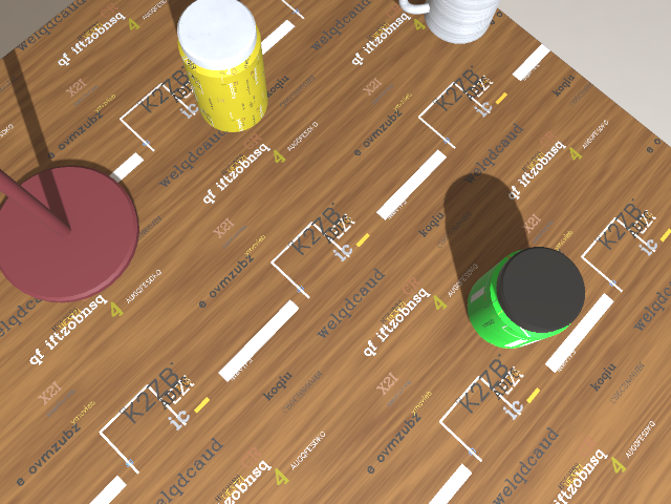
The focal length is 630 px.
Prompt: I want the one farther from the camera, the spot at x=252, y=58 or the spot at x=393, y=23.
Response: The spot at x=393, y=23

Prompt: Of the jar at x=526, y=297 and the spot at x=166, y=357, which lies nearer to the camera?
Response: The jar at x=526, y=297

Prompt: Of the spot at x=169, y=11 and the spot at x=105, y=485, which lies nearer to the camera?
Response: The spot at x=105, y=485

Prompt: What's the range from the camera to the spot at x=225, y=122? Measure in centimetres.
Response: Approximately 64.1 centimetres

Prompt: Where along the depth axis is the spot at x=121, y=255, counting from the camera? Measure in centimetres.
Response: Approximately 61.5 centimetres

